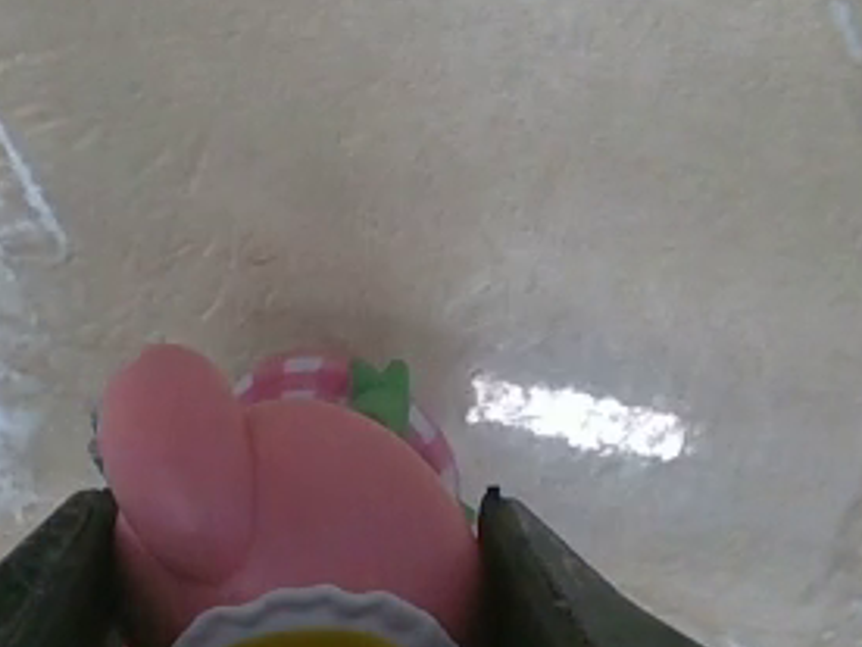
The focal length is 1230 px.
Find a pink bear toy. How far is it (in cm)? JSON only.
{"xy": [295, 526], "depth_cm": 12.1}
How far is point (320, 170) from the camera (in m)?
0.172
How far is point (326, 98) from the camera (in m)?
0.169
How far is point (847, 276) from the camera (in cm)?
18.0
